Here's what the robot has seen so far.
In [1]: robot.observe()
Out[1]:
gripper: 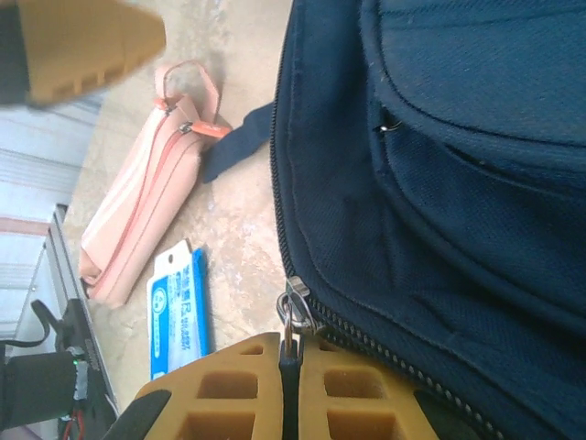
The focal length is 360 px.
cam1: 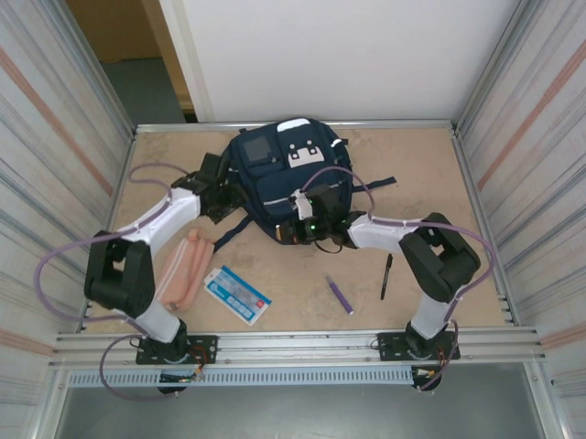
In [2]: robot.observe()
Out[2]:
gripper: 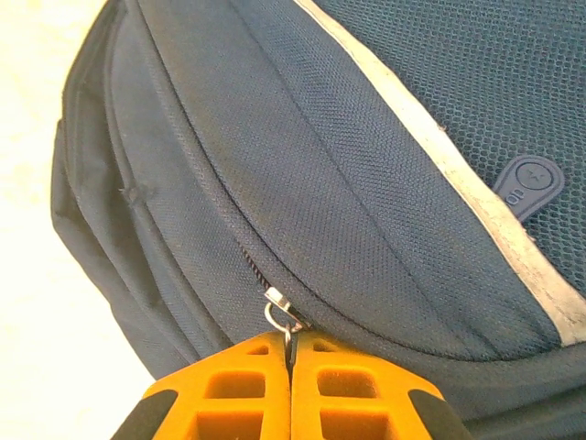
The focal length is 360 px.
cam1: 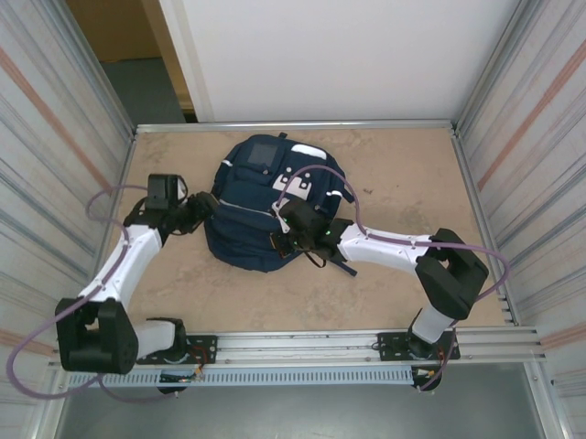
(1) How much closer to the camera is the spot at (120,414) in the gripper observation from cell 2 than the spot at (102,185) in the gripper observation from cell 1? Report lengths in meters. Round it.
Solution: 0.24
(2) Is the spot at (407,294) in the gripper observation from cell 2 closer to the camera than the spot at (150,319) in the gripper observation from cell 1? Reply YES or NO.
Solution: YES
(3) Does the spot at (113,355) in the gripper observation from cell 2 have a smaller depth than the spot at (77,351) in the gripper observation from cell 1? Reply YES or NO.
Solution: YES
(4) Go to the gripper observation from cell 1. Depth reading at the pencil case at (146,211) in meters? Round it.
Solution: 0.28
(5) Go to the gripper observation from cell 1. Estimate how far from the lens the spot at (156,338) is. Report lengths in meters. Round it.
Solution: 0.28
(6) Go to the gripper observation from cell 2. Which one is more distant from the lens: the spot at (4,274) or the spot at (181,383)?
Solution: spot at (4,274)
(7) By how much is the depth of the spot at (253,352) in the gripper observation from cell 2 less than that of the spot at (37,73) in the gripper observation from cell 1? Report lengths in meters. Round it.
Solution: 0.05
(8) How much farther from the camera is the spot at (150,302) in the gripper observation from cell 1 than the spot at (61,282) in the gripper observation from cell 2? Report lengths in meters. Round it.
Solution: 0.07
